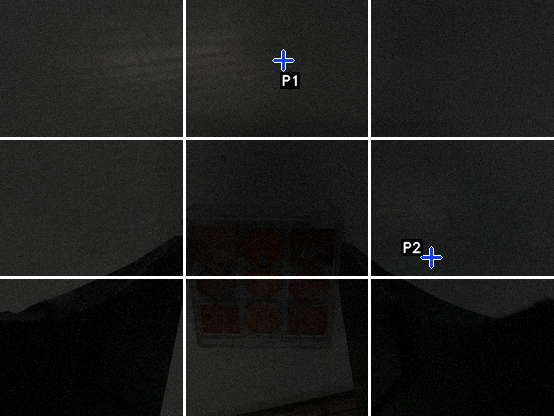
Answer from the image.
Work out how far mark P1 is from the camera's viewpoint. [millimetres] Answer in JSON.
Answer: {"value_mm": 120}
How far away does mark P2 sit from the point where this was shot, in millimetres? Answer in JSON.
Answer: {"value_mm": 153}
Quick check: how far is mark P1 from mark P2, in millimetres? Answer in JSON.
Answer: {"value_mm": 106}
